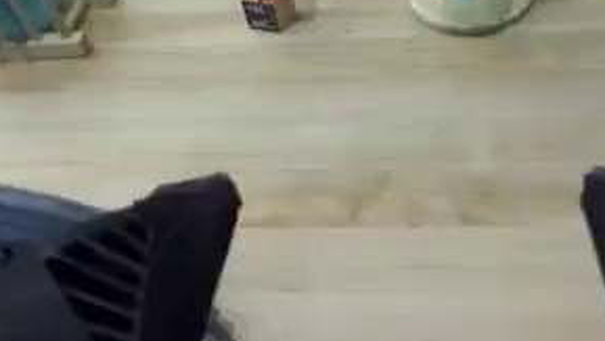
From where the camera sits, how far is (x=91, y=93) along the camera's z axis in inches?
24.46

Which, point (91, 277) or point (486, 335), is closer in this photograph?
point (91, 277)

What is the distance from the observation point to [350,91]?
56.3 centimetres

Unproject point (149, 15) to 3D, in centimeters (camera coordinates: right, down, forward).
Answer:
(-12.9, -13.4, 67.5)

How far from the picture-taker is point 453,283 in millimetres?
441

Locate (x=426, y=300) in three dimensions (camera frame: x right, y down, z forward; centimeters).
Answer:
(7.1, 7.5, 43.8)

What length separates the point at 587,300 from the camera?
414 millimetres

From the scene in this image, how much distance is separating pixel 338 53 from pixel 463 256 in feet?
0.695

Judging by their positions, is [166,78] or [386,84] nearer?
[386,84]

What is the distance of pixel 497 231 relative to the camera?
0.457 meters

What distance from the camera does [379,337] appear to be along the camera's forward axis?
43.0 centimetres

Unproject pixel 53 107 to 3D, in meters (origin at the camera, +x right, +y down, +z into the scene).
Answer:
(-0.189, -0.049, 0.619)

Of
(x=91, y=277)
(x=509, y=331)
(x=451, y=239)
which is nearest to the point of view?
(x=91, y=277)

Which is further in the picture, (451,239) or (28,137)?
(28,137)

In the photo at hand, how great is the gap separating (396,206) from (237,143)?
5.15 inches

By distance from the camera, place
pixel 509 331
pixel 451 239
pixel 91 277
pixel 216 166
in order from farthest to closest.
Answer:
1. pixel 216 166
2. pixel 451 239
3. pixel 509 331
4. pixel 91 277

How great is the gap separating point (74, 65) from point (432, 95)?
297 mm

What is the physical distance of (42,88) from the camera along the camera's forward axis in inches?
25.09

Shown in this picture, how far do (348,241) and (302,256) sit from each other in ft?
0.097

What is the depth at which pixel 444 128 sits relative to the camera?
20.42 inches

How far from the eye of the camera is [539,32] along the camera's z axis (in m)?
0.562

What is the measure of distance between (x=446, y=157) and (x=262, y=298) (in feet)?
0.491

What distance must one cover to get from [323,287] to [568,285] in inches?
5.60
